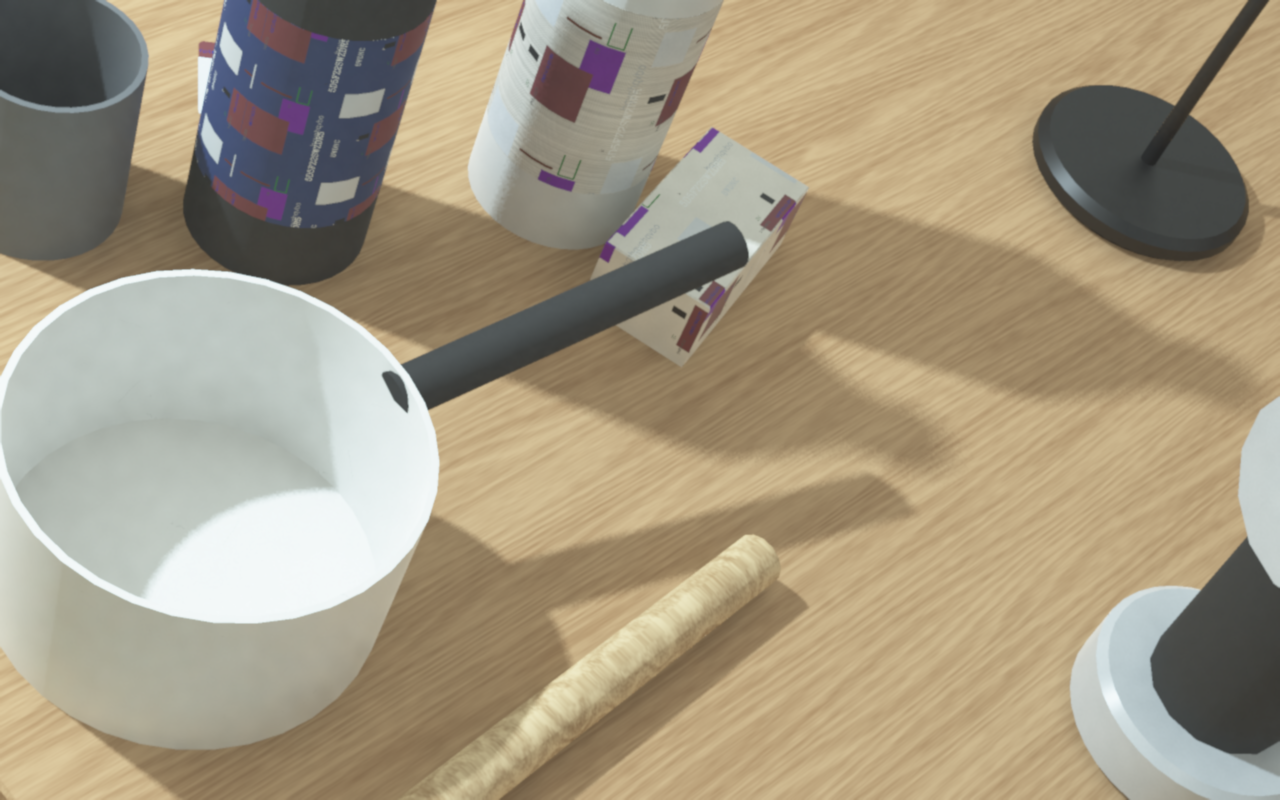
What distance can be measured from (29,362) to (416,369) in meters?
0.151

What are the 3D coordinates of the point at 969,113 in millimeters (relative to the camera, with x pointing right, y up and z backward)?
(191, 166, -1260)

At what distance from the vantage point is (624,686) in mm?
909

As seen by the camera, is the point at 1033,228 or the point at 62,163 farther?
the point at 1033,228

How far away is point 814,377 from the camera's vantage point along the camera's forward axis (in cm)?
108.7

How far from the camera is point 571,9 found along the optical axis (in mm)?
987

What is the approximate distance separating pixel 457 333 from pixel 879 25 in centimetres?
39.1

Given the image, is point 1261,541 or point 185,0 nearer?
point 1261,541

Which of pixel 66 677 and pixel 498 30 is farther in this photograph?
pixel 498 30

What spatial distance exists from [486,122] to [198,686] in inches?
14.48

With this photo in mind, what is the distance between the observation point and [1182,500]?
1.110 m

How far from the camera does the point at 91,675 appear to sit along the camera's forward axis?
82.1 centimetres

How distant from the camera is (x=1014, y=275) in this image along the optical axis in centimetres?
118.2

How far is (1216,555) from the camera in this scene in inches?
43.01

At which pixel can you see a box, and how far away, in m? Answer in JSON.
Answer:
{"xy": [695, 207], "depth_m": 1.072}

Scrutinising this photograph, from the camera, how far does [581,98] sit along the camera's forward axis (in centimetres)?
101.6

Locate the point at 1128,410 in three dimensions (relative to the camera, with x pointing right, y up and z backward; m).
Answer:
(0.256, -0.005, -1.141)

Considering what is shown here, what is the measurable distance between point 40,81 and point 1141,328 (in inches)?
23.15
